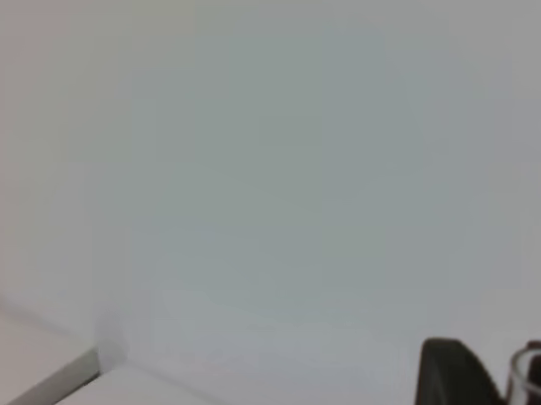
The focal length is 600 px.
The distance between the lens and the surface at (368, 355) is 42.7 centimeters.
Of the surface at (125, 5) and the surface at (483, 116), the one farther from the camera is the surface at (125, 5).
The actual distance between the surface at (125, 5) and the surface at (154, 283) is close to 23.6 centimeters.
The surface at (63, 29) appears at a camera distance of 47.3 centimeters.
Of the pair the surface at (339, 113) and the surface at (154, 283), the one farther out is the surface at (154, 283).
